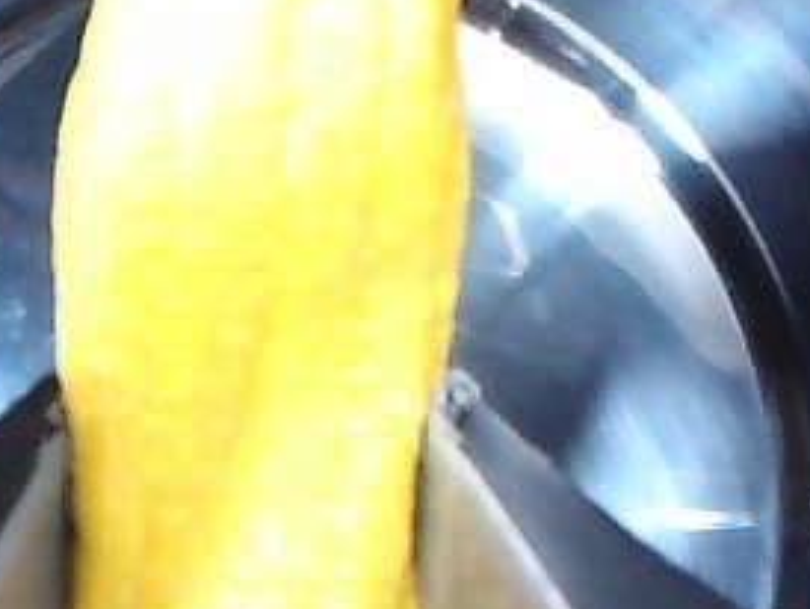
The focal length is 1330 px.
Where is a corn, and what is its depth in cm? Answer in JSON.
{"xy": [255, 246], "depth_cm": 12.1}
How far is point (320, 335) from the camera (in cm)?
12.3
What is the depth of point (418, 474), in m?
0.126
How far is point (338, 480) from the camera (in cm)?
12.3
